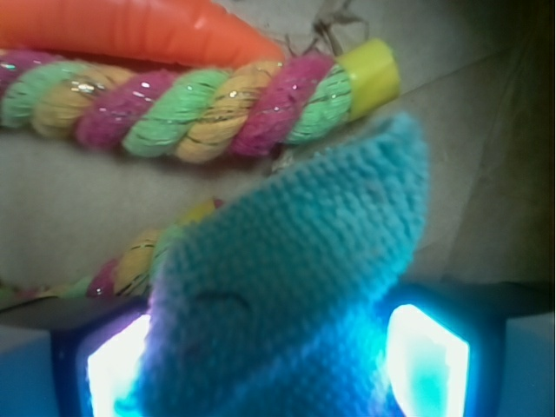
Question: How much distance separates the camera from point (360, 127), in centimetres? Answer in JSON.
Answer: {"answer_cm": 6.9}

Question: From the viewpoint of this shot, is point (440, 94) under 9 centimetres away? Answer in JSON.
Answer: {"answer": true}

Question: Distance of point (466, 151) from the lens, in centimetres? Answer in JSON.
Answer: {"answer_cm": 7.0}

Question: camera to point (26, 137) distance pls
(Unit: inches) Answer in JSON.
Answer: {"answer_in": 2.7}

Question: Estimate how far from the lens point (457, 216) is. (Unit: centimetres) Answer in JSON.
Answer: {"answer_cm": 7.3}

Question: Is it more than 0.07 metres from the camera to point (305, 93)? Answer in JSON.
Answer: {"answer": false}

